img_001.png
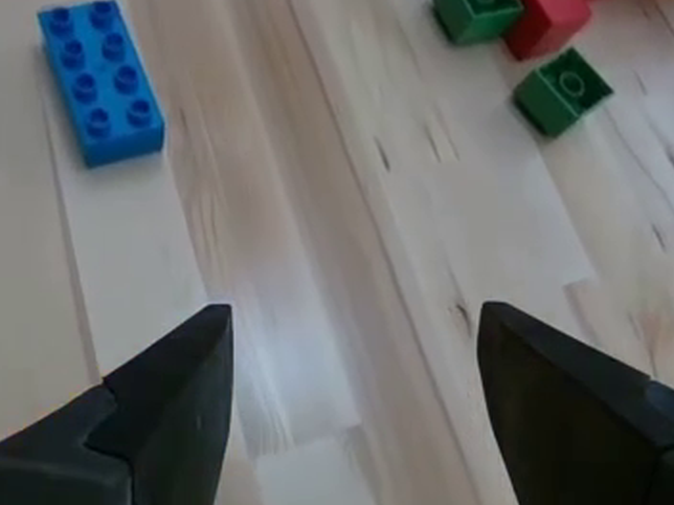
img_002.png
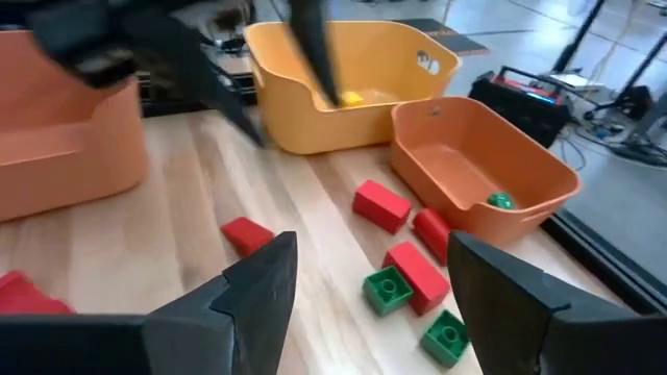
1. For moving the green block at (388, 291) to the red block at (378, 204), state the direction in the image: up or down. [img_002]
Up
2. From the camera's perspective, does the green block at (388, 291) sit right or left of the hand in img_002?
Right
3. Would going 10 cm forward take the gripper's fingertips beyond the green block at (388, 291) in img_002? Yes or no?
No
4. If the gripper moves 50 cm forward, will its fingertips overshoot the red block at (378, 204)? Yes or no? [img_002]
Yes
